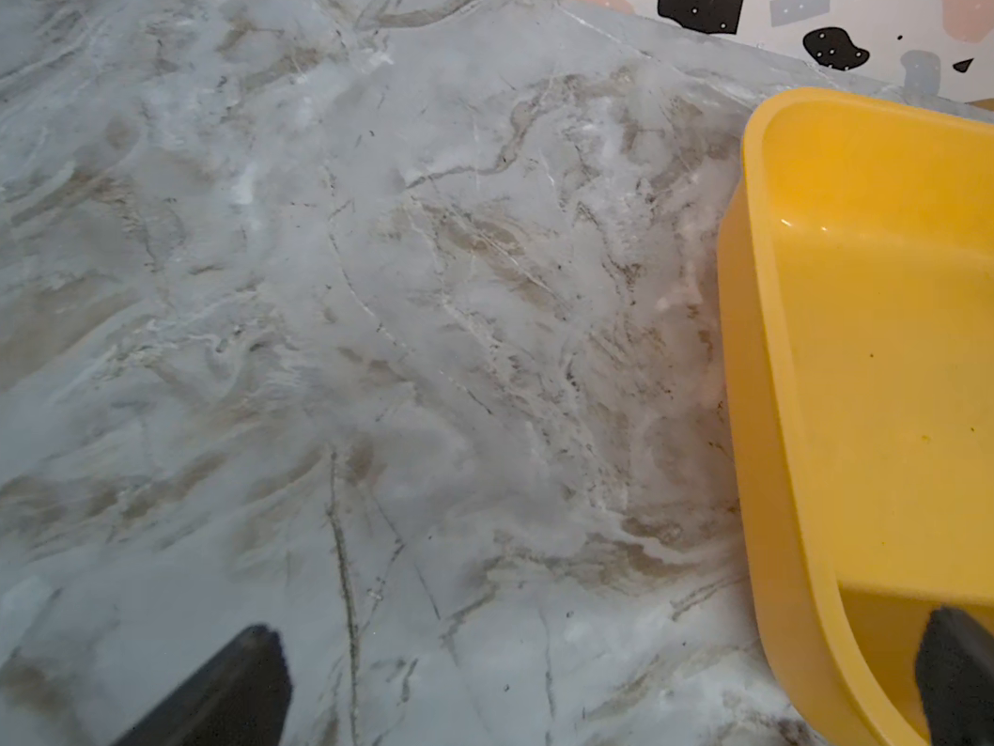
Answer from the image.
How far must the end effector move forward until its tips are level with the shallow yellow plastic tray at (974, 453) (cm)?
15.7 centimeters
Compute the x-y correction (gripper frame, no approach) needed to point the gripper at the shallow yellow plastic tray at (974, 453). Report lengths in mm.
right: 169 millimeters, down: 97 millimeters
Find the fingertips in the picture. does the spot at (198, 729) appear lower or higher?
lower
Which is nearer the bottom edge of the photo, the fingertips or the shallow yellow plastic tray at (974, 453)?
the fingertips
